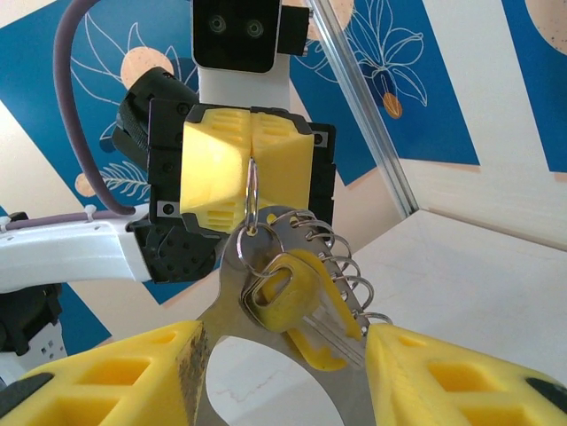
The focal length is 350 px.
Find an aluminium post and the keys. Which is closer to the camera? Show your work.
Aluminium post: at (354, 106), depth ≈ 82.3 cm
Keys: at (270, 297), depth ≈ 11.3 cm
Compare the depths: 11.3 < 82.3
Closer: keys
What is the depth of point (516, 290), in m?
0.504
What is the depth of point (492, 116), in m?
0.530
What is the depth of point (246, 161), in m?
0.109
